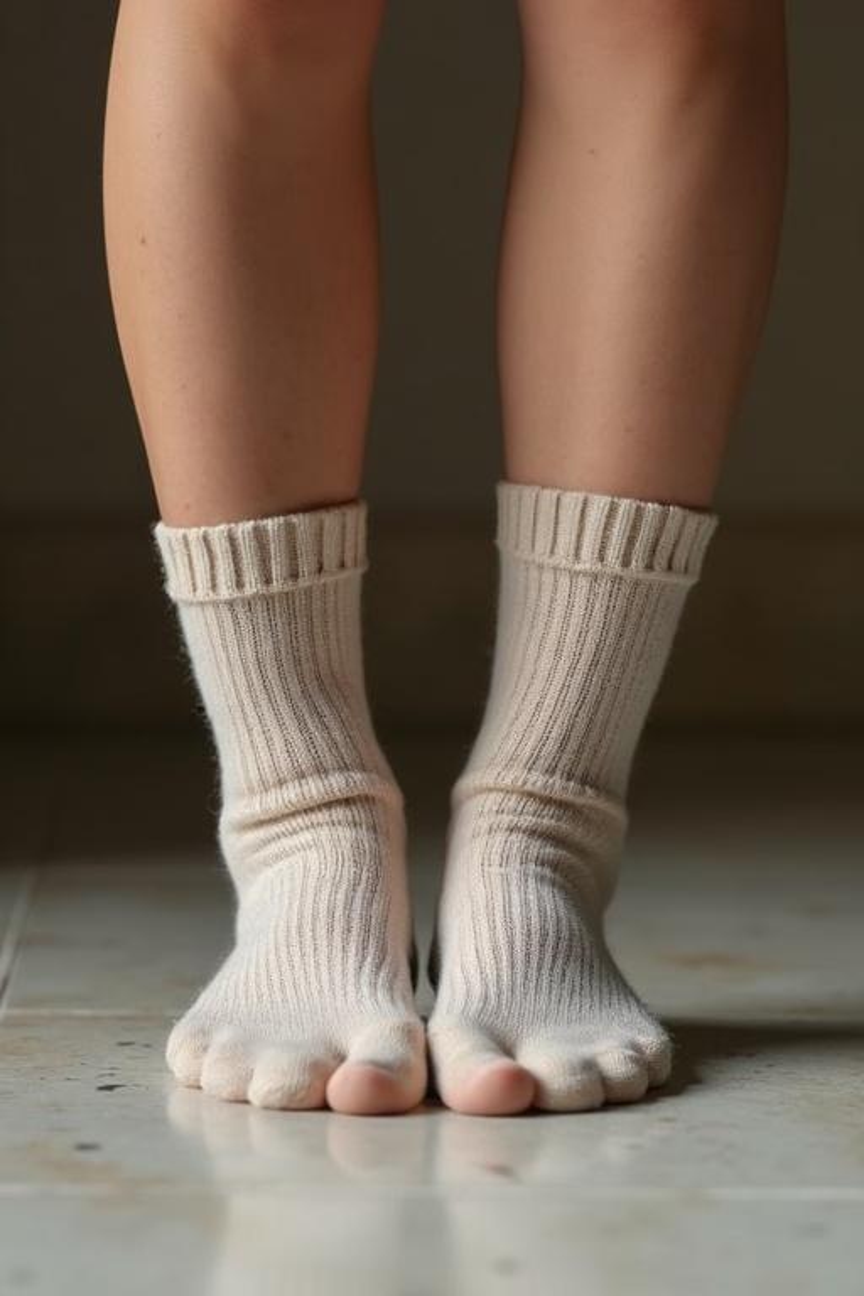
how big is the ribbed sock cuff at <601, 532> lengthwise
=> 0.09m
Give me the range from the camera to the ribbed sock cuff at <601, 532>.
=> 1.61m
